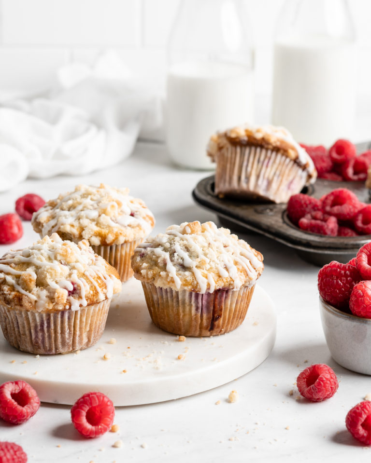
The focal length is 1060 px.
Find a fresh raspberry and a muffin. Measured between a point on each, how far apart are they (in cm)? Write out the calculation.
Fresh raspberry: at (337, 283), depth ≈ 58.3 cm
Muffin: at (197, 278), depth ≈ 59.2 cm
Difference in the image plane ≈ 7.7 cm
Depth difference = 59.2 - 58.3 = 0.9 cm
Straight-line distance = sqrt(difference in the image plane^2 + depth difference^2) = sqrt(7.7^2 + 0.9^2) = 7.8 cm
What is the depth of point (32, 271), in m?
0.578
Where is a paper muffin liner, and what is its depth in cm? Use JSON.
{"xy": [197, 309], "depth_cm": 60.4}
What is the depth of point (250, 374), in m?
0.597
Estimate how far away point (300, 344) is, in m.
0.633
